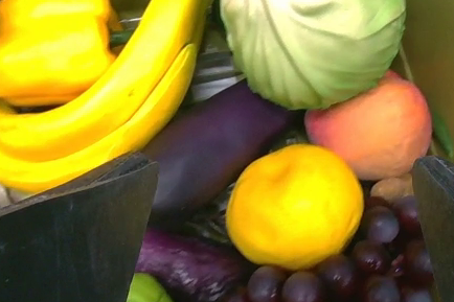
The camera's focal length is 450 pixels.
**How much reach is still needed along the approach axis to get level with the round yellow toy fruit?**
The round yellow toy fruit: 0.025 meters.

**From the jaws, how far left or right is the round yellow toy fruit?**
0.004 meters right or so.

